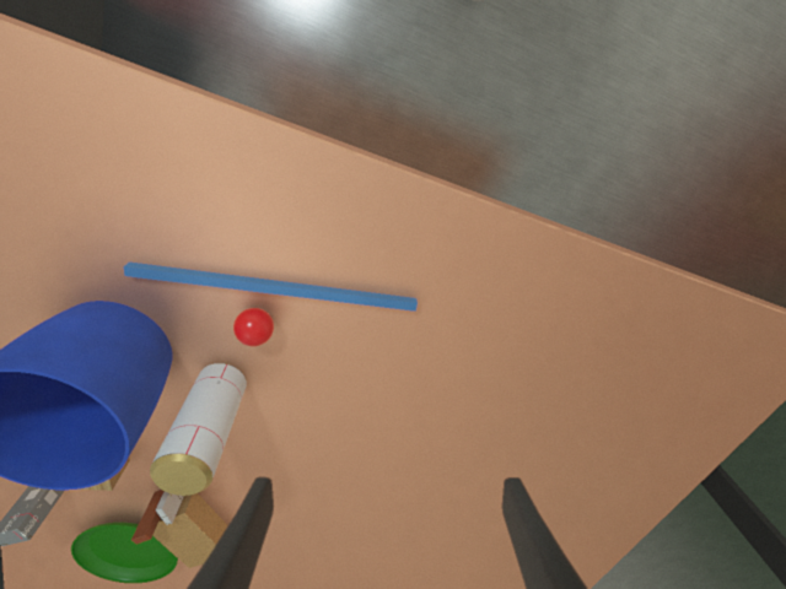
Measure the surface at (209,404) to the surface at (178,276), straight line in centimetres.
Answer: 13 centimetres.
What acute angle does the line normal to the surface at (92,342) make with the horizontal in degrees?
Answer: 3 degrees.
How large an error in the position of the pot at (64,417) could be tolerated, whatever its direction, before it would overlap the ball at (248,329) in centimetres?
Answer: 8 centimetres.
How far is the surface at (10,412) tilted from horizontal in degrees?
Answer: 87 degrees.
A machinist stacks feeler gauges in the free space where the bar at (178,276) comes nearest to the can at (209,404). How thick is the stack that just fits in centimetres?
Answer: 10 centimetres.
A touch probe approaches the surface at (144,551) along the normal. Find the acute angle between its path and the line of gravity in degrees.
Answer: 0 degrees.
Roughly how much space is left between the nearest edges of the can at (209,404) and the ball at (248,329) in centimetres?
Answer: 5 centimetres.
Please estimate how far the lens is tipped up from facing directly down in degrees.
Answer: 29 degrees.
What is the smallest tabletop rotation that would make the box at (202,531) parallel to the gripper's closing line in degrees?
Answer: 70 degrees.
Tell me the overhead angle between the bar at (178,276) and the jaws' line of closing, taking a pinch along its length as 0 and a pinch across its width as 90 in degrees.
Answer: 10 degrees.
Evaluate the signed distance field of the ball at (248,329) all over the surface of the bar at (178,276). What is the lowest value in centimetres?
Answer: 2 centimetres.
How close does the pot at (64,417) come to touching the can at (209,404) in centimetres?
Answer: 2 centimetres.
